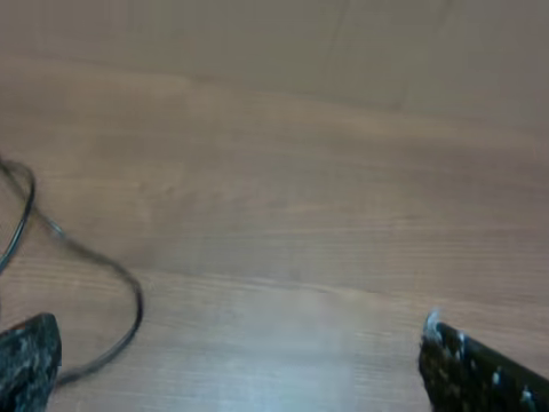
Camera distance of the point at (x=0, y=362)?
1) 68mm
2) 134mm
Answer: 1
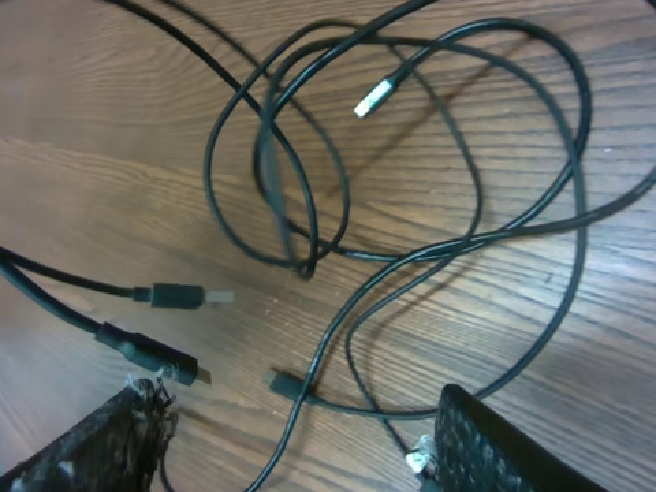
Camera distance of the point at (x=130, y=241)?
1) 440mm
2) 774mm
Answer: 1
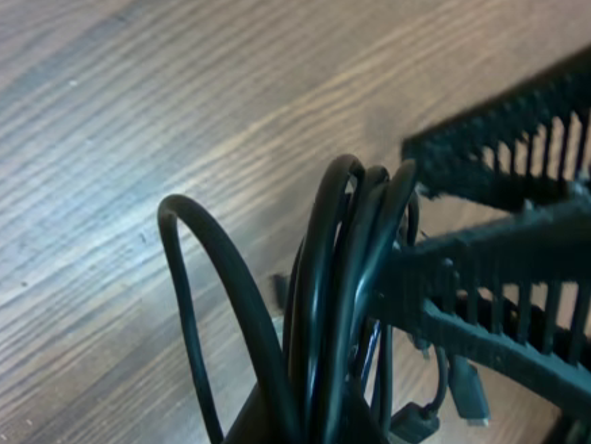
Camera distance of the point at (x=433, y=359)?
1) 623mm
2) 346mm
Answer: 2
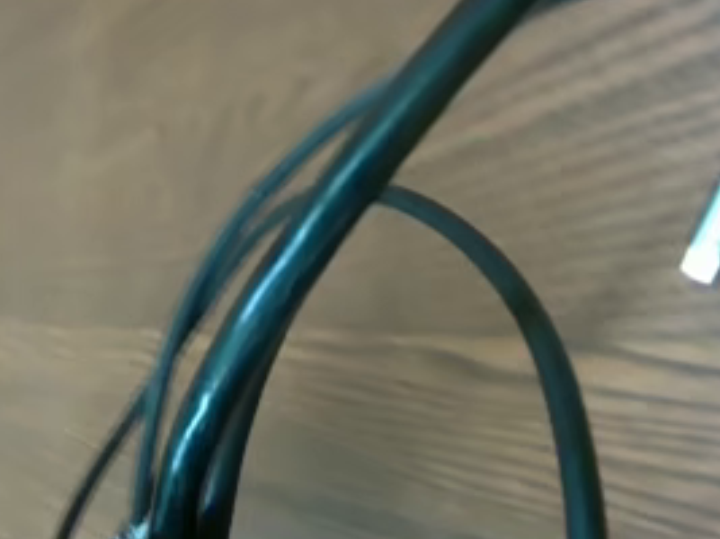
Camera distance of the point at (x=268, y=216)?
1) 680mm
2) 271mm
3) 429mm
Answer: 3
